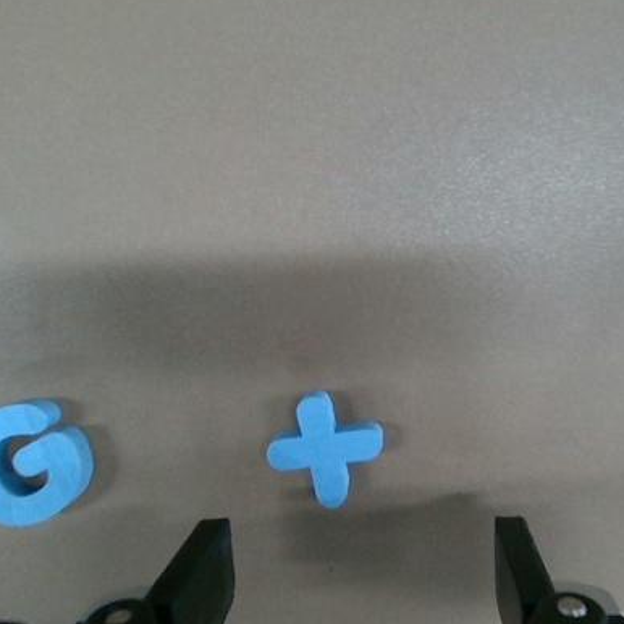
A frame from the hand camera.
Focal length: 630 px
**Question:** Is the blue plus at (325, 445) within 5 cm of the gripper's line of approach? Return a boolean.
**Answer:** True

